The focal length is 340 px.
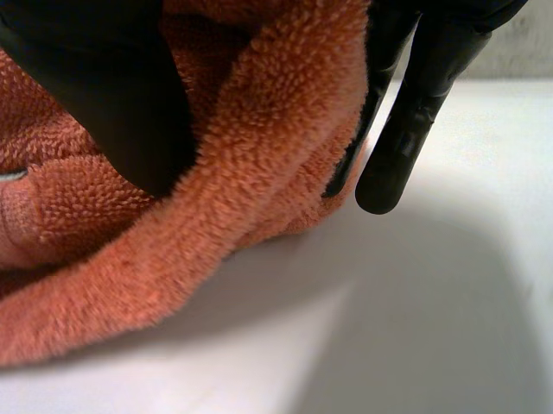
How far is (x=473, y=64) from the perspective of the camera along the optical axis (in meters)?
0.516

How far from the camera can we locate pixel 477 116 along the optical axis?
0.986 ft

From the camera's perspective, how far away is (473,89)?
0.441 meters

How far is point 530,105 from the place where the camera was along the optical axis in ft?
1.089

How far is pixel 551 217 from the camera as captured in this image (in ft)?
0.567

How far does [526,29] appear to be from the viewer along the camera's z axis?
471mm

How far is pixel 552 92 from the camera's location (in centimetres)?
38.5
